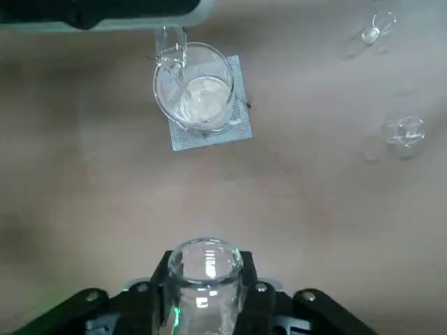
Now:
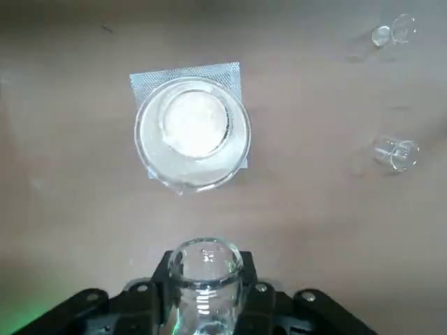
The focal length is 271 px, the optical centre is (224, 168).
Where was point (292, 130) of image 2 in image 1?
[300, 120]
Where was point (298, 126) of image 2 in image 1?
[306, 116]
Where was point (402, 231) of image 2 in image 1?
[432, 218]
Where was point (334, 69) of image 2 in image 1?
[332, 65]
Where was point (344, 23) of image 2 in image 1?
[335, 27]
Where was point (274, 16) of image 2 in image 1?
[274, 29]
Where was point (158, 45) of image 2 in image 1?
hidden
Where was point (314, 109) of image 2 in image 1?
[319, 100]
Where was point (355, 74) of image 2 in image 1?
[353, 67]
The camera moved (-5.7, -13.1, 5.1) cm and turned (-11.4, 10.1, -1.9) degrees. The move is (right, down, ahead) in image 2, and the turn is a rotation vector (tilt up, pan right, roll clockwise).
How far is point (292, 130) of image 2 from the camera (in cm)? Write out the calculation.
In image 1: (300, 120)
Lens distortion: small
With the camera's turn undone = (300, 120) rotated by (11.4, -10.1, 1.9) degrees = (256, 66)
Disparity in y = 66 − 130 = -64 px
Pixels from centre = 66 − 168 = -102 px
Depth = (focal length × move down − pixels from centre × move ahead) ÷ disparity = (271 × (-13.1) − (-102) × 5.1) ÷ (-64) = (-3550.1 − (-520.2)) ÷ (-64) = -3029.9 ÷ (-64) = 47.3 cm
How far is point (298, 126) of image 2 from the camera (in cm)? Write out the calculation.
In image 1: (306, 116)
Lens distortion: small
With the camera's turn undone = (306, 116) rotated by (11.4, -10.1, 1.9) degrees = (262, 62)
Disparity in y = 62 − 126 = -64 px
Pixels from centre = 62 − 168 = -106 px
Depth = (focal length × move down − pixels from centre × move ahead) ÷ disparity = (271 × (-13.1) − (-106) × 5.1) ÷ (-64) = (-3550.1 − (-540.6)) ÷ (-64) = -3009.5 ÷ (-64) = 47.0 cm
